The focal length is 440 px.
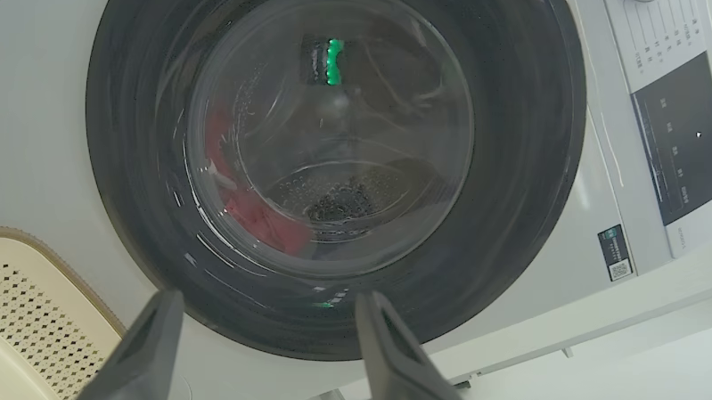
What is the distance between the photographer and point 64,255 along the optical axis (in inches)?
17.99

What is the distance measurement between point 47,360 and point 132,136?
29.7cm

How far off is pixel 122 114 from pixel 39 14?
0.407 ft

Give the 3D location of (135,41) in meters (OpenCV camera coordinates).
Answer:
(-0.208, -0.152, 0.400)

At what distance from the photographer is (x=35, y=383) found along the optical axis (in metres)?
0.45

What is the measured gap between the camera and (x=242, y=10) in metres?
0.43

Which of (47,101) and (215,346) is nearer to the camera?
(47,101)

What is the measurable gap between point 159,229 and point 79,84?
169 mm

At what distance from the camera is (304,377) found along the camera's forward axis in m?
0.54

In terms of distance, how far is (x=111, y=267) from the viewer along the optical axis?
18.43 inches

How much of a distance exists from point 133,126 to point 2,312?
26.6 centimetres

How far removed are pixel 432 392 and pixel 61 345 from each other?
0.54 m

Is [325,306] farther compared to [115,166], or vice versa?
[325,306]

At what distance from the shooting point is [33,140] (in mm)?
424

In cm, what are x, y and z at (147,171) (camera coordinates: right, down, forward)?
(-21.7, -3.2, 43.3)

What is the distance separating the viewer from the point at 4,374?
1.409 ft

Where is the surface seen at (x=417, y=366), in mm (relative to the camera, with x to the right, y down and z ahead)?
(12, 32, 83)

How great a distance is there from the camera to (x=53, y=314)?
0.44 m

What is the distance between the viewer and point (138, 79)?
41.6cm

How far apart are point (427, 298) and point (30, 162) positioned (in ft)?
1.50

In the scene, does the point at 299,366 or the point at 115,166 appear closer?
the point at 115,166
